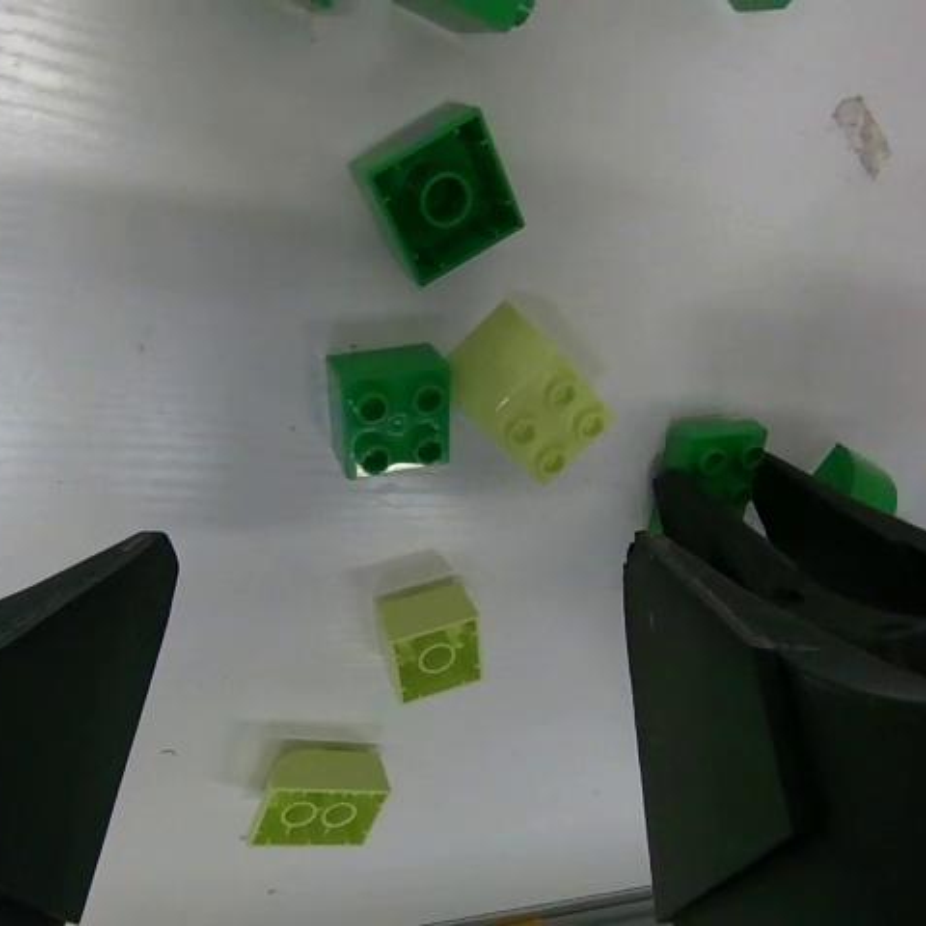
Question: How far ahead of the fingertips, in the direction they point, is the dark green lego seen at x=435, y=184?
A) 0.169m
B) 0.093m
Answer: B

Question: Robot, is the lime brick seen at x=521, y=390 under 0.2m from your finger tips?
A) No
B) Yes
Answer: B

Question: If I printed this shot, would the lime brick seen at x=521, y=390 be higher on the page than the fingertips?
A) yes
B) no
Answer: A

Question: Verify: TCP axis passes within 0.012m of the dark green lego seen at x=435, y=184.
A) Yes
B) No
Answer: B

